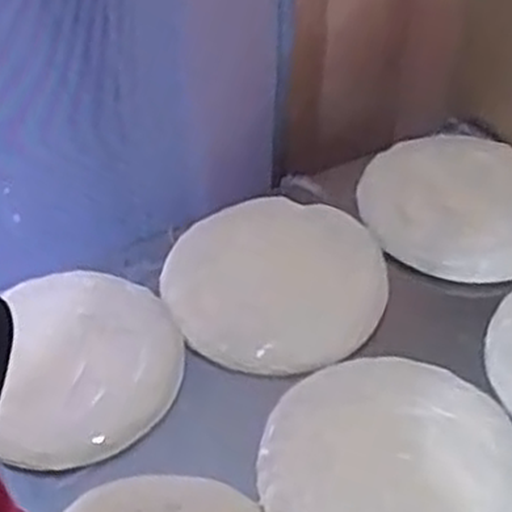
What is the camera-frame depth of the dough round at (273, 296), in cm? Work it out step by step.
Opposite edges: (158, 286), (389, 286)
Real size parallel to the image plane ≈ 21.4 cm
Size in pixels = 389 - 158 = 231 px
Focal length ≈ 910 px
Distance = focal length · real size / size in pixels = 910 · 21.4 / 231 = 84.3 cm
